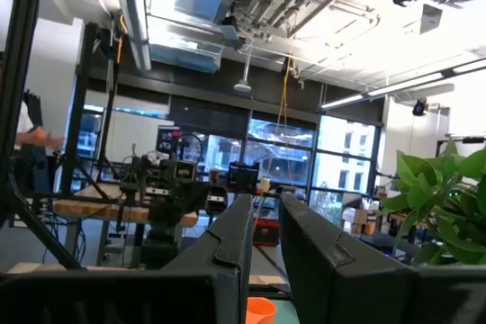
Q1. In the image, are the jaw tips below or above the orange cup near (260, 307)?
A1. above

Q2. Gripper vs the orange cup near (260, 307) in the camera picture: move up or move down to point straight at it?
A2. down

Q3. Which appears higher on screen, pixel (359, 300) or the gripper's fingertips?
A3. the gripper's fingertips

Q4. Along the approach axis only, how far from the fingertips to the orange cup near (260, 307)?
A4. 27.7 centimetres

